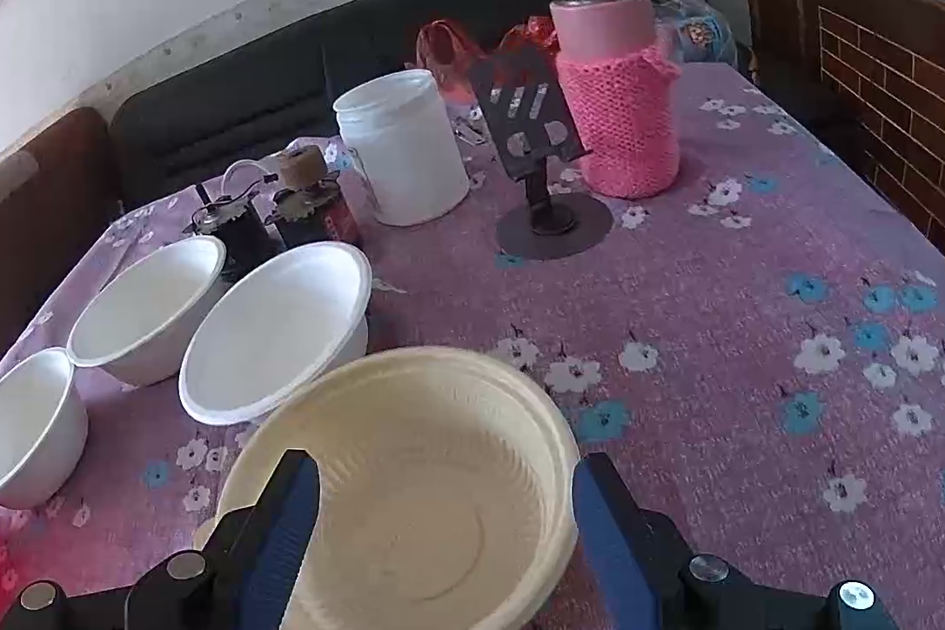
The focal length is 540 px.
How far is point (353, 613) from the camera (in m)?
0.20
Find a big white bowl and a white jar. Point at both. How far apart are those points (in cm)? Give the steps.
Big white bowl: pixel (120, 319), depth ≈ 39.4 cm
White jar: pixel (396, 127), depth ≈ 37.2 cm
Difference in the image plane ≈ 27.7 cm
Depth difference = 39.4 - 37.2 = 2.2 cm
Total distance = √(difference in the image plane² + depth difference²) = √(27.7² + 2.2²) = 27.8 cm
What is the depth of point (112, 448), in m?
0.33
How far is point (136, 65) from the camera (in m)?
1.52
